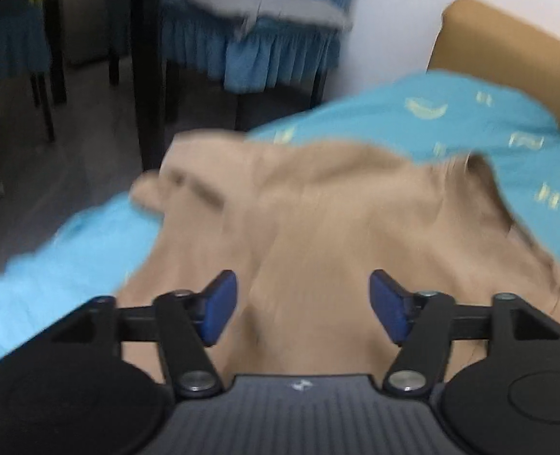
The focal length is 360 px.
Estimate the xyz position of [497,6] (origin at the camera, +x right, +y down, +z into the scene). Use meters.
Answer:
(0.537, -0.539, 0.647)

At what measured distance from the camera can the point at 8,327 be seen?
19.2cm

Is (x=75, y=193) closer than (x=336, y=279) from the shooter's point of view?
No

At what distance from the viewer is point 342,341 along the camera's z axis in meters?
0.20

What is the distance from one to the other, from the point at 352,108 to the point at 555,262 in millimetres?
323

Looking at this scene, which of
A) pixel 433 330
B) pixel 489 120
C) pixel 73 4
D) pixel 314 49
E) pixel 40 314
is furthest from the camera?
pixel 73 4

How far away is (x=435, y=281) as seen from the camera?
0.25m

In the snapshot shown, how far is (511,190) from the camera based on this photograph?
367mm

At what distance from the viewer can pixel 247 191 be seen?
10.61 inches

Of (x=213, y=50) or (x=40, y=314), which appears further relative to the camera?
(x=213, y=50)

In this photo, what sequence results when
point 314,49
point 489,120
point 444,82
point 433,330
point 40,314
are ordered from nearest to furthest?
point 433,330 → point 40,314 → point 489,120 → point 444,82 → point 314,49

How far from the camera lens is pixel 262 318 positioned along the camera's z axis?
20.9cm

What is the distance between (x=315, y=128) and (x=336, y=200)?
144 mm

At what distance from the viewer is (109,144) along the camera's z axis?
3.249 ft

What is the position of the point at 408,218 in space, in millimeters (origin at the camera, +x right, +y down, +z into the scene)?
(112, -7, 301)

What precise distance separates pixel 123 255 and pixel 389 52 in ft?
3.15

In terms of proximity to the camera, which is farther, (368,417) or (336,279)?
(336,279)

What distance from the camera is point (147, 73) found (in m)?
0.62

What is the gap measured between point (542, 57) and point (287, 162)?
2.192 ft

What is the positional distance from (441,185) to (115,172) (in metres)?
0.85

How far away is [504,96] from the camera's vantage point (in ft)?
1.90

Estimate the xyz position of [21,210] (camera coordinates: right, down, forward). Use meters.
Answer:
(-0.665, -0.024, 0.750)

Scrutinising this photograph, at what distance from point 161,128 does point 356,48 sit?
655 mm
